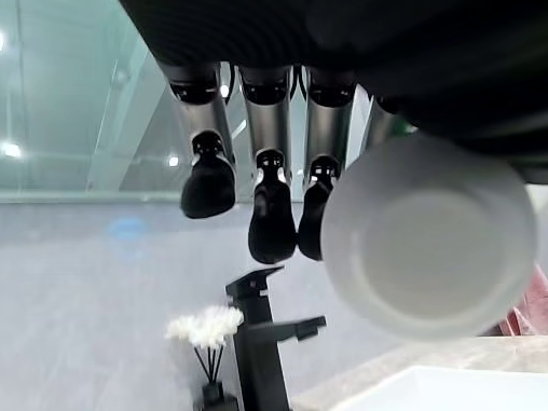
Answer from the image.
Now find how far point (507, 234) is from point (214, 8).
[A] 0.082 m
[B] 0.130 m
[A]
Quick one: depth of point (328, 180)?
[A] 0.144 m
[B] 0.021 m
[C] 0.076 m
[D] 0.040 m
[A]
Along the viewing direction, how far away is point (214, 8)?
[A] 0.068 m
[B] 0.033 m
[A]
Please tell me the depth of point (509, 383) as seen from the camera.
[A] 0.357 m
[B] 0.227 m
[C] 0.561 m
[A]
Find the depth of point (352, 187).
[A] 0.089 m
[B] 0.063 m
[A]
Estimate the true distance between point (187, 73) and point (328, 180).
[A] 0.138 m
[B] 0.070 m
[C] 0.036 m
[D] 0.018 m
[B]
